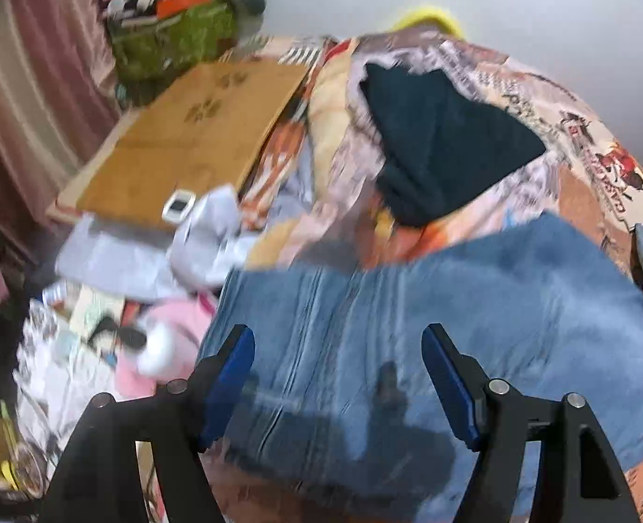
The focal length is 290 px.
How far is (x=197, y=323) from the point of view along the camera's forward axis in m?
0.339

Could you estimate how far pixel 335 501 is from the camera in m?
0.128

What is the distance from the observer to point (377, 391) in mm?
155

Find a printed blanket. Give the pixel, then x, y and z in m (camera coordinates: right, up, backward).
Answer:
(547, 108), at (0.530, 0.363, -0.449)

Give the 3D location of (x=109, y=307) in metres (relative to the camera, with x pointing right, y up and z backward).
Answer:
(-0.358, -0.078, -0.383)

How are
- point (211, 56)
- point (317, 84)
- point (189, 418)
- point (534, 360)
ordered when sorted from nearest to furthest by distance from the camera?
point (189, 418), point (534, 360), point (317, 84), point (211, 56)

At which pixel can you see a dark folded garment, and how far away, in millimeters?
(444, 140), 376 millimeters

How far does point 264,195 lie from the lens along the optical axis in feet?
1.404

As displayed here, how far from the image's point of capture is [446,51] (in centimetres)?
50.0

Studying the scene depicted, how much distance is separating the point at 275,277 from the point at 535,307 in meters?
0.212

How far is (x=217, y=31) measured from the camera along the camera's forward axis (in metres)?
0.965

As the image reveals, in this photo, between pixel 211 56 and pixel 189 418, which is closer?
pixel 189 418

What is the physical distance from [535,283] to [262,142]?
42.8cm

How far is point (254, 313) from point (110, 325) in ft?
0.458

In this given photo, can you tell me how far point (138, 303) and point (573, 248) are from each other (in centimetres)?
57.5

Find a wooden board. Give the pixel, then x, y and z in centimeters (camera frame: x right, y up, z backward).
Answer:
(192,140), at (-22.7, 20.7, -43.3)

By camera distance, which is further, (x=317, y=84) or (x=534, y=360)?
(x=317, y=84)

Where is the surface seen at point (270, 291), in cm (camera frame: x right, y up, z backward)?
(-4.1, -2.4, -22.9)

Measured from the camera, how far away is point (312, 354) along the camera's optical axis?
19.6 centimetres

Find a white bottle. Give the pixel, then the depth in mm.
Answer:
(159, 351), 257 mm

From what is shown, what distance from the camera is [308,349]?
199mm
